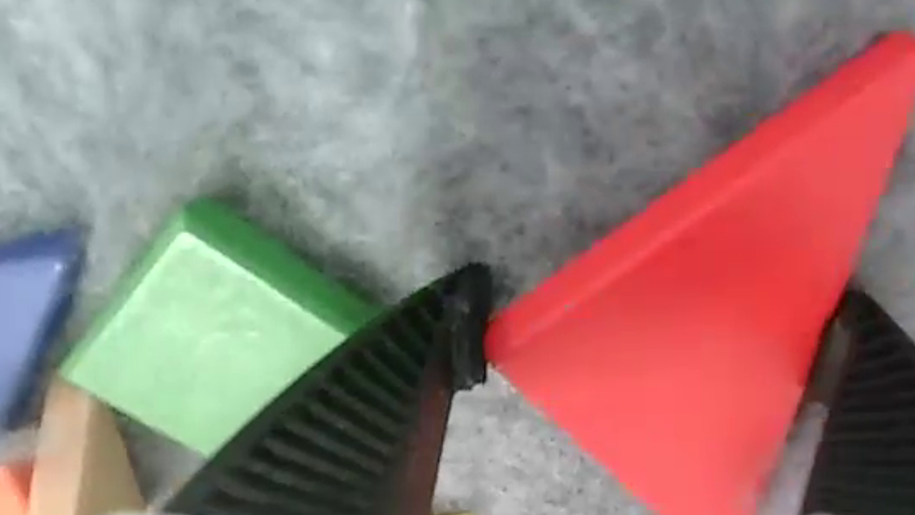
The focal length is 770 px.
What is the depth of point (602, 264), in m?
0.10
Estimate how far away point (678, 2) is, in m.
0.10
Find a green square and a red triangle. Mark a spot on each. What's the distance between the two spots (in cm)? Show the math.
Green square: at (202, 339), depth: about 11.1 cm
Red triangle: at (727, 271), depth: about 10.4 cm
Offset in the image plane: about 7.4 cm
Depth offset = 11.1 - 10.4 = 0.7 cm
Straight-line distance = sqrt(offset in the image plane^2 + depth offset^2) = sqrt(7.4^2 + 0.7^2) = 7.4 cm
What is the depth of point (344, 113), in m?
0.10
